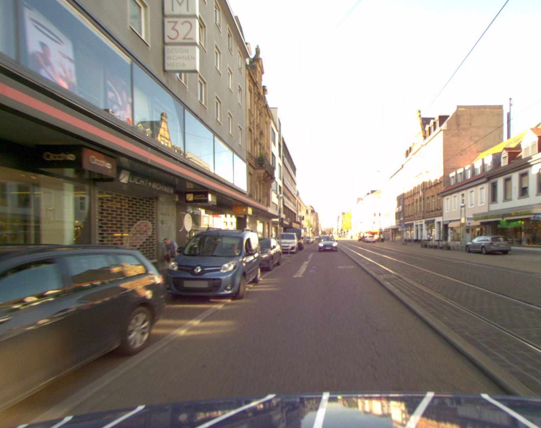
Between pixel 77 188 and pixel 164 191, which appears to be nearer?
pixel 77 188

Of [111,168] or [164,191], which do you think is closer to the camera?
[111,168]

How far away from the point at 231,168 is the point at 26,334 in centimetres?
2047

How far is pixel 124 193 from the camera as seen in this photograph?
10.9 meters

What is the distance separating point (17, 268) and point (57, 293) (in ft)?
1.37

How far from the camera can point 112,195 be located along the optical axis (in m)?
11.6

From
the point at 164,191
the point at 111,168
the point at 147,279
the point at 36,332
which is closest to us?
the point at 36,332

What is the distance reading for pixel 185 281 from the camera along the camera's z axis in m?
7.34

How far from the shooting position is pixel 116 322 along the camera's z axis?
13.2 feet

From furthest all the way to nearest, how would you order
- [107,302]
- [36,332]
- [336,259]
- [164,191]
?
[336,259], [164,191], [107,302], [36,332]

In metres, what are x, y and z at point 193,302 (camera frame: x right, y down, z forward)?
(-1.93, 2.28, 8.26)

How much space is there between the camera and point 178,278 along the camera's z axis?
734cm

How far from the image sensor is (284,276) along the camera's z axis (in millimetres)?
12858

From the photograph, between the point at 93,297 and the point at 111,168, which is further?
the point at 111,168

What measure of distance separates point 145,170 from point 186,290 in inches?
150

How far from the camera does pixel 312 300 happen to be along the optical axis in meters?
7.85

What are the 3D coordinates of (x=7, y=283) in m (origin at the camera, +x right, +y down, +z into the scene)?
(-2.21, 0.62, 3.06)

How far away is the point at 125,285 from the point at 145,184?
6.99 metres

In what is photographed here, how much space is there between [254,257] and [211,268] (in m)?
1.48

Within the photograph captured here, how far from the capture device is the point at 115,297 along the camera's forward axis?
13.7 ft

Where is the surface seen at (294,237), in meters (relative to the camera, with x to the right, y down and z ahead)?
(2.40, 2.24, 29.75)

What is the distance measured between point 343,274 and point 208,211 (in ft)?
29.0

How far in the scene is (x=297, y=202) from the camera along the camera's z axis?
235 feet
